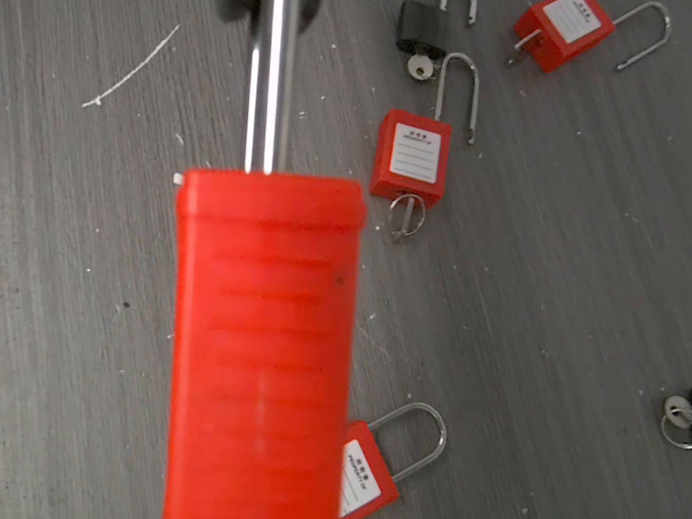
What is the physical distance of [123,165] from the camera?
30.3cm

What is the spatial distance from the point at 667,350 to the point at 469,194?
14.4cm

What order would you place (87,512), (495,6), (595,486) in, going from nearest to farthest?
(87,512), (595,486), (495,6)

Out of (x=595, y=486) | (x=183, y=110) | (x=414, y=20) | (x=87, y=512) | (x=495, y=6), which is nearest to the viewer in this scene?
(x=87, y=512)

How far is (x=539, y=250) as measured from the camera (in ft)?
1.20

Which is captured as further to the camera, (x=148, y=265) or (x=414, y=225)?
(x=414, y=225)

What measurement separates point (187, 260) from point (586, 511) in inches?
13.40

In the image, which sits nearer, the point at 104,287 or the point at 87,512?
the point at 87,512

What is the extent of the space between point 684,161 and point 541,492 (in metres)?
0.23

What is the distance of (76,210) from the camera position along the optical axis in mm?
289

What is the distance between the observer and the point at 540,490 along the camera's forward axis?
332 mm

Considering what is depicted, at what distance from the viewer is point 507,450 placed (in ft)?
1.09

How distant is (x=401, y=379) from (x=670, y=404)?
0.15m

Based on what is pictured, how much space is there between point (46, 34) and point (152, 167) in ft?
0.34

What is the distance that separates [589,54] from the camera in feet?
1.35

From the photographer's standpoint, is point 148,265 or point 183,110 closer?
point 148,265

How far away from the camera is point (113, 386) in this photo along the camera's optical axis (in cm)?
27.5

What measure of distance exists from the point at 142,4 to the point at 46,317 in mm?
193

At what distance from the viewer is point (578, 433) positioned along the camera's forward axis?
0.35m

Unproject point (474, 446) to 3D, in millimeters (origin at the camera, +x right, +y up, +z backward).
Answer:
(66, -97, -326)

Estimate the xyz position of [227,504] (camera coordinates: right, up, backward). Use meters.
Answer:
(-0.013, -0.025, -0.058)

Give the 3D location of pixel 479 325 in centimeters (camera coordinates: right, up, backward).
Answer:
(7.2, -3.6, -34.4)

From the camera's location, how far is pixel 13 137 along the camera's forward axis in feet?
0.94
